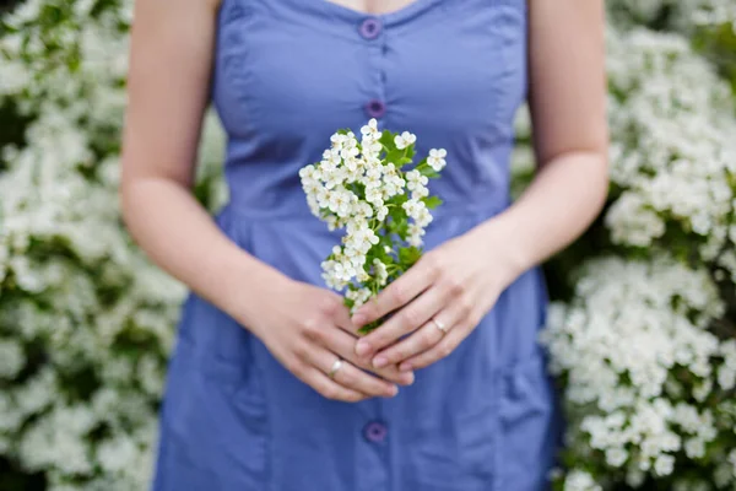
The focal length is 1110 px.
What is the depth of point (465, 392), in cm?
119.6
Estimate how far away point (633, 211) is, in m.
1.370
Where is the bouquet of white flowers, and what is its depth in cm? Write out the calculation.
Position in the image: (371, 208)
Edge pixels: (361, 330), (375, 122)
Size in pixels = √((375 − 361)² + (330 − 122)²) = 208 px
Real size ≈ 18.0 cm
Distance = focal length × real size ÷ size in pixels = 1110 × 18.0 ÷ 208 = 96.1 cm
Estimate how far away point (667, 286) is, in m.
1.352
